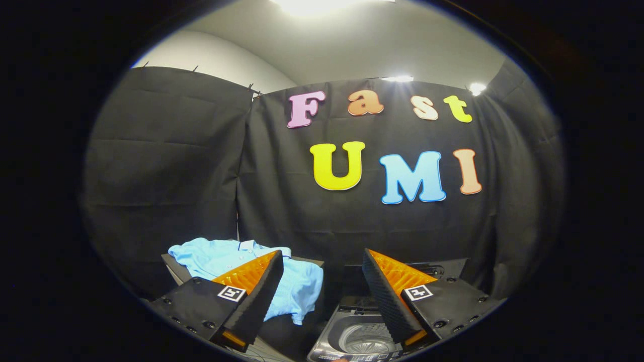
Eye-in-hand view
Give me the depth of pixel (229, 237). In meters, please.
0.816 meters
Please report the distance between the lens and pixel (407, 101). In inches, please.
33.1 inches
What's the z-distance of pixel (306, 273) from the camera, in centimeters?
29.6 centimeters
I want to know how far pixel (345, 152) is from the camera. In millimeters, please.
926 millimeters
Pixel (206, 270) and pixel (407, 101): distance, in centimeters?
131.6 centimeters
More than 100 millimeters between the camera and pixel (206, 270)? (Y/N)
Y
